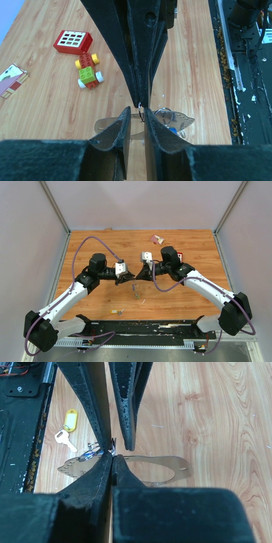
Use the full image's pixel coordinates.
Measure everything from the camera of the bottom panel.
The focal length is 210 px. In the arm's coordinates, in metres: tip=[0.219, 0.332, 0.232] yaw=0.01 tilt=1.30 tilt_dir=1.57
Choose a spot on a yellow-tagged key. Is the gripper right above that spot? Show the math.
Yellow-tagged key: pixel (69, 420)
Spot straight below the gripper: (117, 497)
Error right in the picture ~ -0.093 m
Error up in the picture ~ 0.143 m
Picture right, in the arm's axes = (cos(yaw), sin(yaw)) = (cos(0.01), sin(0.01)) = (1.000, 0.010)
Picture up, in the arm's axes = (-sin(yaw), cos(yaw)) = (-0.010, 1.000)
Move = error right * picture right + error up * picture up = -0.093 * (1.000, 0.010) + 0.143 * (-0.010, 1.000) = (-0.094, 0.142) m
Goal = tip + move = (0.219, 0.332) + (-0.094, 0.142) = (0.125, 0.474) m
Length of the move = sqrt((-0.094)**2 + 0.142**2) = 0.170 m
Lined up (within 0.02 m)? 0.170 >= 0.02, so no
